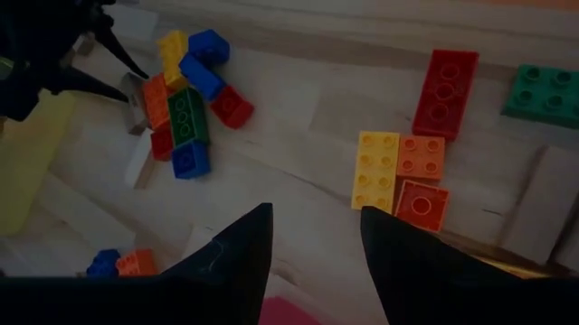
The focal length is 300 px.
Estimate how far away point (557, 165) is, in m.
0.192
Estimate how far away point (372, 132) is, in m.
0.239
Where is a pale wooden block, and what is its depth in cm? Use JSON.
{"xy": [141, 163], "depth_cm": 34.9}
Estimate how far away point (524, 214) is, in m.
0.195
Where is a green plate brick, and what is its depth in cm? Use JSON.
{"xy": [544, 99], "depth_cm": 19.5}
